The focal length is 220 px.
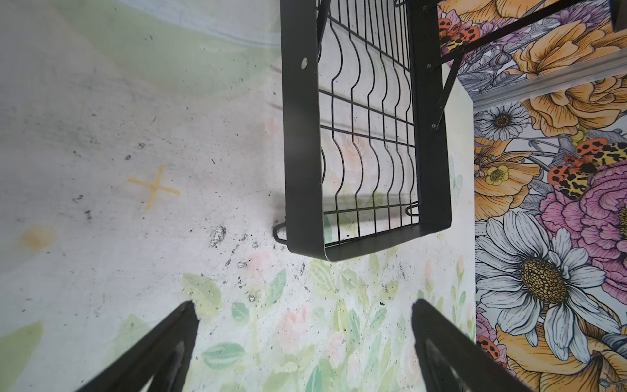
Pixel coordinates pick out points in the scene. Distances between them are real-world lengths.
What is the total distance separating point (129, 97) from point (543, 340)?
0.94m

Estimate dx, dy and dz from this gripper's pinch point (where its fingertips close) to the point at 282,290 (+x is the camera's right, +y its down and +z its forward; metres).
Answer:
(-0.023, 0.047, 0.133)

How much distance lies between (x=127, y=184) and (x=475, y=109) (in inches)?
38.26

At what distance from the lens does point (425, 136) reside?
37.0 centimetres

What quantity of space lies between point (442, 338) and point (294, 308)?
0.18 metres

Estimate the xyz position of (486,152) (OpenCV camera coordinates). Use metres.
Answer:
(0.597, -0.111, 0.727)

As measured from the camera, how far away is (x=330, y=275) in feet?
0.89

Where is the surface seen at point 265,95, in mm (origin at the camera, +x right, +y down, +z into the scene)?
(-42, -90, 227)

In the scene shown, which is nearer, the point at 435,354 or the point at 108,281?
the point at 435,354

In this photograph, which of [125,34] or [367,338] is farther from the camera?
[367,338]

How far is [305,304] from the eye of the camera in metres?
0.24

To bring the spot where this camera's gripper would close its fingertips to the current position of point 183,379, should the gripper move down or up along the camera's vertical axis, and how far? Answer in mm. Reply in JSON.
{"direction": "down", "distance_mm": 17}

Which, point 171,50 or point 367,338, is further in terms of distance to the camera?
point 367,338

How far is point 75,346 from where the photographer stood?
0.13 metres

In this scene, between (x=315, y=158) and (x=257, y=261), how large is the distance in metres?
0.11

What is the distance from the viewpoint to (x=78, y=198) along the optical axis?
139 millimetres

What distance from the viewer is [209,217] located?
0.19 metres

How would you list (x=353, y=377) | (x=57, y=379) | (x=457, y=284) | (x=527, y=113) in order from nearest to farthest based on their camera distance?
(x=57, y=379) < (x=353, y=377) < (x=457, y=284) < (x=527, y=113)

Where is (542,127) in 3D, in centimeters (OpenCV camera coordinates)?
(68.4, -16.4, 63.4)

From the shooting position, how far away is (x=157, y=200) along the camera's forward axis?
0.540 feet

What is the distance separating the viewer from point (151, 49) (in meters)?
0.17

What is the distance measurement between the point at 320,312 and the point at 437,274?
33.4 centimetres

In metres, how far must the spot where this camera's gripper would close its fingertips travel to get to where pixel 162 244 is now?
0.13

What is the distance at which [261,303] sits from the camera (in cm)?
21.1

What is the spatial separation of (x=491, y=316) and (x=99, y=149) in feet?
3.03

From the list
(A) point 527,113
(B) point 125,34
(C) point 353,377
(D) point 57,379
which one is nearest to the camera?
(D) point 57,379

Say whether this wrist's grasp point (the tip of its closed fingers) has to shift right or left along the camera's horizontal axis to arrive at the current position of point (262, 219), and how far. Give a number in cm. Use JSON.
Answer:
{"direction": "left", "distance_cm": 4.2}
